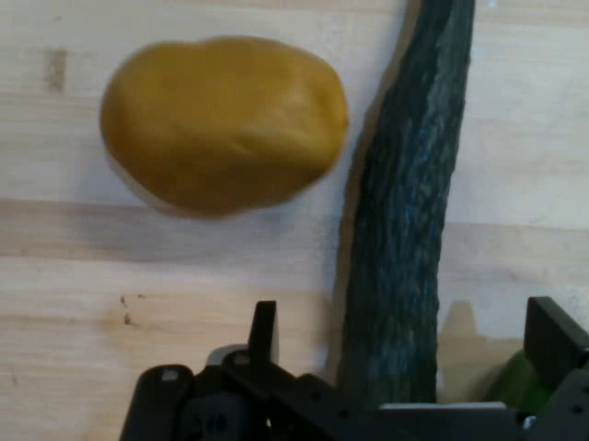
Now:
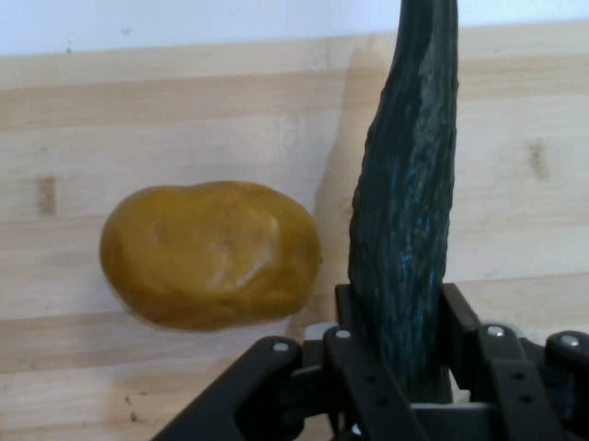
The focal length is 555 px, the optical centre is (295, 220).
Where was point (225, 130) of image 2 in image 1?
[262, 23]
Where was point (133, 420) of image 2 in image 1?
[126, 323]
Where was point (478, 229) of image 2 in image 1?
[528, 169]
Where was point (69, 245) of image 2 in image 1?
[76, 127]
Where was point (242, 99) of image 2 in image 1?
out of view
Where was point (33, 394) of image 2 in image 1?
[22, 281]
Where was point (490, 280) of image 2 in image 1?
[534, 226]
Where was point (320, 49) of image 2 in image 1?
out of view
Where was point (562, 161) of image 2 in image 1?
out of view
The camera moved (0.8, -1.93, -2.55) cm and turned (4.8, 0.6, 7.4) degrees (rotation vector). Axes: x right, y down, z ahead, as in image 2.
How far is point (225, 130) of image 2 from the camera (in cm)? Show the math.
Match in image 1: (262, 23)
Lens distortion: small
Corrected for the turn = (262, 23) rotated by (-4.8, -0.6, -7.4) degrees = (236, 80)
Disparity in y = 80 - 130 = -50 px
Pixels from centre = 80 - 220 = -140 px
Depth = (focal length * move down - pixels from centre * move ahead) / disparity = (555 * (-1.93) - (-140) * (-2.55)) / (-50) = (-1071.15 - 357) / (-50) = -1428.15 / (-50) = 28.6 cm
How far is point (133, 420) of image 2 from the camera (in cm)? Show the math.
Match in image 1: (126, 323)
Lens distortion: small
Corrected for the turn = (126, 323) rotated by (-4.8, -0.6, -7.4) degrees = (134, 394)
Disparity in y = 394 - 420 = -26 px
Pixels from centre = 394 - 220 = 174 px
Depth = (focal length * move down - pixels from centre * move ahead) / disparity = (555 * (-1.93) - 174 * (-2.55)) / (-26) = (-1071.15 - (-443.7)) / (-26) = -627.45 / (-26) = 24.1 cm
